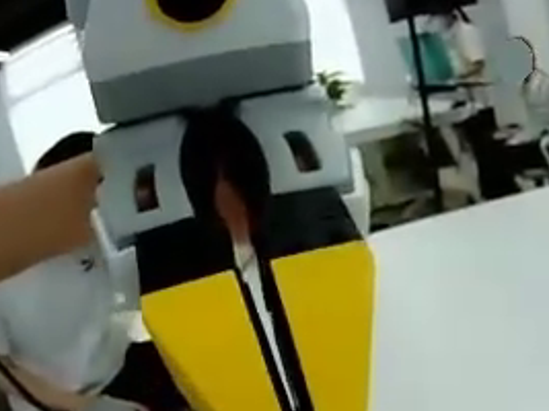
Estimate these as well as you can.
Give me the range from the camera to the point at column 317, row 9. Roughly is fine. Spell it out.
Four hundred thirty-one centimetres
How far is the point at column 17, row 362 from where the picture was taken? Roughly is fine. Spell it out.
Seventy-five centimetres
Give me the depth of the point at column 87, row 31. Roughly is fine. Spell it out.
Twelve centimetres
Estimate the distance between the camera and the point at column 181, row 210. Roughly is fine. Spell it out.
Thirteen centimetres
